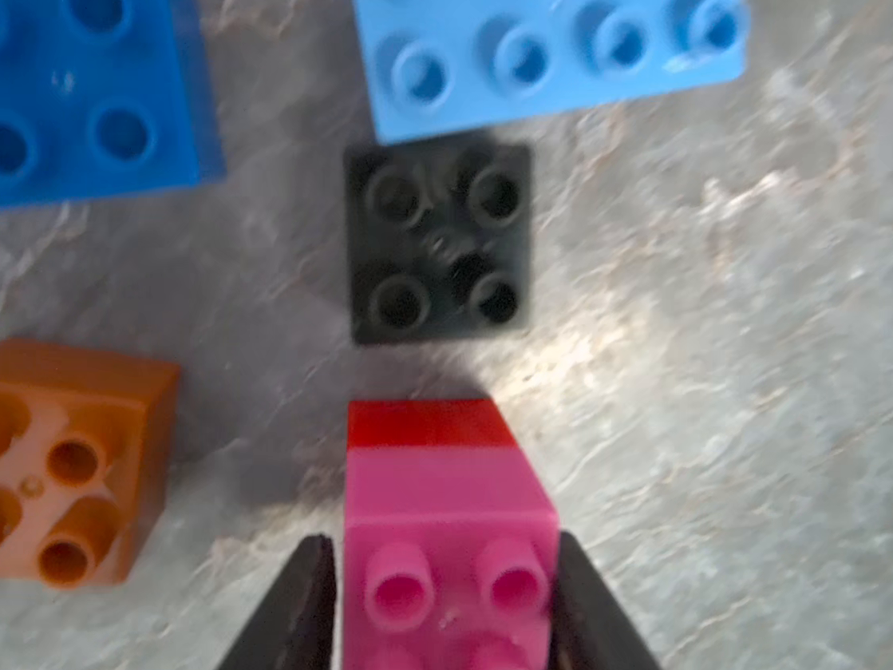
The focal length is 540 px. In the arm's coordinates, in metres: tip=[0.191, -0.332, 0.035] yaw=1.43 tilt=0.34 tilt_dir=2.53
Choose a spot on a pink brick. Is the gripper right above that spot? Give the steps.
Pink brick: pixel (448, 584)
Where the gripper would land: (426, 564)
Error right in the picture ≈ 0.001 m
Error up in the picture ≈ 0.008 m, after correcting for the viewing angle (in raw pixels, the point is below the landing spot)
Picture right, in the arm's axes = (cos(yaw), sin(yaw)) = (cos(1.43), sin(1.43)) = (0.140, 0.990)
Picture up, in the arm's axes = (-sin(yaw), cos(yaw)) = (-0.990, 0.140)
Move = error right × picture right + error up × picture up = 0.001 × (0.140, 0.990) + 0.008 × (-0.990, 0.140) = (-0.008, 0.002) m
Target = tip + move = (0.191, -0.332) + (-0.008, 0.002) = (0.183, -0.330) m
Distance to move = √((-0.008)² + 0.002²) = 0.008 m
Lined up (within 0.02 m)? 0.008 < 0.02, so yes
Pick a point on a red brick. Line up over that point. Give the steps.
Red brick: pixel (424, 426)
Where the gripper would land: (426, 564)
Error right in the picture ≈ 0.002 m
Error up in the picture ≈ 0.019 m
Picture right, in the arm's axes = (cos(yaw), sin(yaw)) = (cos(1.43), sin(1.43)) = (0.140, 0.990)
Picture up, in the arm's axes = (-sin(yaw), cos(yaw)) = (-0.990, 0.140)
Move = error right × picture right + error up × picture up = 0.002 × (0.140, 0.990) + 0.019 × (-0.990, 0.140) = (-0.019, 0.005) m
Target = tip + move = (0.191, -0.332) + (-0.019, 0.005) = (0.172, -0.327) m
Distance to move = √((-0.019)² + 0.005²) = 0.01965 m
Lined up to begin with (within 0.02 m)? 0.01965 < 0.02, so yes
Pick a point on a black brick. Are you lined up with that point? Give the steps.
Black brick: pixel (441, 245)
Where the gripper would land: (426, 564)
Error right in the picture ≈ 0.004 m
Error up in the picture ≈ 0.053 m
Picture right, in the arm's axes = (cos(yaw), sin(yaw)) = (cos(1.43), sin(1.43)) = (0.140, 0.990)
Picture up, in the arm's axes = (-sin(yaw), cos(yaw)) = (-0.990, 0.140)
Move = error right × picture right + error up × picture up = 0.004 × (0.140, 0.990) + 0.053 × (-0.990, 0.140) = (-0.052, 0.011) m
Target = tip + move = (0.191, -0.332) + (-0.052, 0.011) = (0.139, -0.321) m
Distance to move = √((-0.052)² + 0.011²) = 0.053 m
Lined up (within 0.02 m)? 0.053 ≥ 0.02, so no
